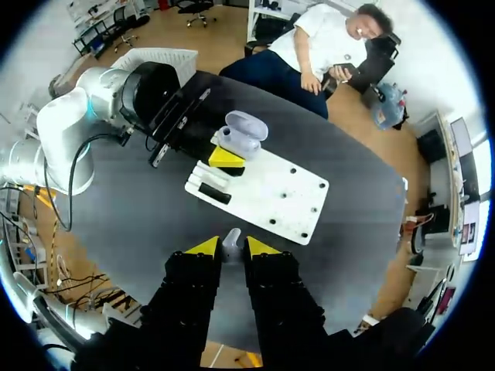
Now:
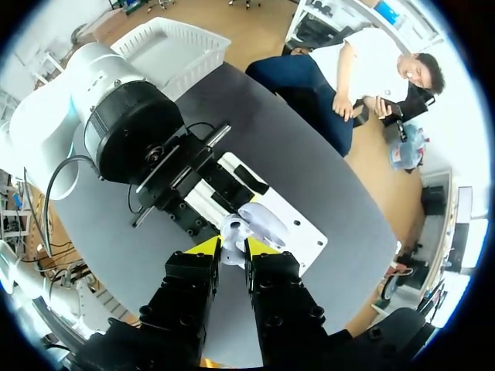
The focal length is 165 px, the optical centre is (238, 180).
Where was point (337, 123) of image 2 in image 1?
[310, 98]
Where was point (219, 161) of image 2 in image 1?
[212, 140]
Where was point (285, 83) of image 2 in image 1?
[255, 79]
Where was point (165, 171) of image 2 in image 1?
[173, 118]
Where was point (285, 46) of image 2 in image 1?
[246, 48]
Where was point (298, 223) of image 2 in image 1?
[295, 171]
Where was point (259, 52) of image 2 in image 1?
[227, 61]
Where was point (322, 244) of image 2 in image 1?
[325, 186]
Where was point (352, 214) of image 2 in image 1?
[343, 157]
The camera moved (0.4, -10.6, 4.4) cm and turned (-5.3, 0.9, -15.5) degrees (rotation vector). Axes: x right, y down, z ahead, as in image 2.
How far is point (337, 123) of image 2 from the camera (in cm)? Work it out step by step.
Match in image 1: (310, 98)
Lens distortion: too large to triangulate
Depth by eye ≈ 62.8 cm
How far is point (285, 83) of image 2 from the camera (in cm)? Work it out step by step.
Match in image 1: (255, 79)
Lens distortion: too large to triangulate
Depth by eye ≈ 68.4 cm
